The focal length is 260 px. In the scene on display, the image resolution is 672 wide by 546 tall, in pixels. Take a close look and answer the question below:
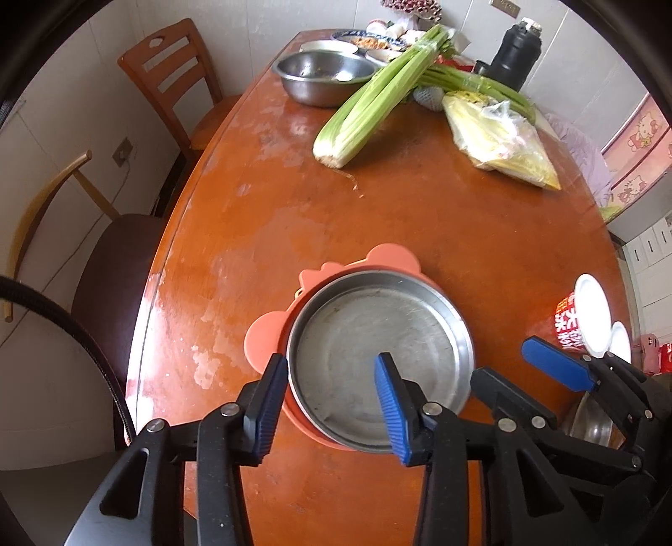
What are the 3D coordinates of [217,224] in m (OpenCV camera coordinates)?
(-0.123, -0.073, 0.247)

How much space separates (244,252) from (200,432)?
7.79 inches

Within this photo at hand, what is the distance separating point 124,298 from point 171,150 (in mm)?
931

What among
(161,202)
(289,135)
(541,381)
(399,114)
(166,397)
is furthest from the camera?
(161,202)

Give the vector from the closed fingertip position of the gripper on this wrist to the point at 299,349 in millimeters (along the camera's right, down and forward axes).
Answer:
(-25, 6, 54)

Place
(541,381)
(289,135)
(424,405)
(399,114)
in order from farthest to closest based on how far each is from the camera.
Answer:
(399,114), (289,135), (541,381), (424,405)

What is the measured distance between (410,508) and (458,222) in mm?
311

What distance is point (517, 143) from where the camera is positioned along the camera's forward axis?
270mm

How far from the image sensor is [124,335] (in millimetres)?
477

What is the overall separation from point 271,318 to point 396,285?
0.104m

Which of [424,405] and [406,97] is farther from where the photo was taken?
[406,97]

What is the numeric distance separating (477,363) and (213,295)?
26.2 centimetres

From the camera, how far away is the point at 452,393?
17.1cm

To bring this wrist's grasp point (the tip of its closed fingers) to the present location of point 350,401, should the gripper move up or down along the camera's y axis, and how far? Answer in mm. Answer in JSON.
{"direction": "down", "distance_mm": 44}

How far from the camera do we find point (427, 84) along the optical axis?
0.307 metres

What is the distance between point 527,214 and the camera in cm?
29.3

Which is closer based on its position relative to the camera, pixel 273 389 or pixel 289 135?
pixel 273 389

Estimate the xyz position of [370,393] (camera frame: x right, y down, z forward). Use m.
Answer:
(0.027, 0.073, 0.179)

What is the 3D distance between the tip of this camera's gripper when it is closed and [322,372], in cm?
6.0

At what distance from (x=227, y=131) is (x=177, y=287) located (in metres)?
0.243

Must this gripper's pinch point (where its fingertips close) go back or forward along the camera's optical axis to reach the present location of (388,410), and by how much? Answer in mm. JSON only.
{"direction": "back", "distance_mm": 39}

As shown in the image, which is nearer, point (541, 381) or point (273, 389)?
point (273, 389)

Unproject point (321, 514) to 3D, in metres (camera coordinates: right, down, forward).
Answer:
(-0.011, 0.195, 0.165)

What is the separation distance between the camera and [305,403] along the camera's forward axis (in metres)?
0.164

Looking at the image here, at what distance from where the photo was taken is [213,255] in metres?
0.235

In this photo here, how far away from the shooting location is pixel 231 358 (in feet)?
0.676

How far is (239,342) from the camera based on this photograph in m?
0.211
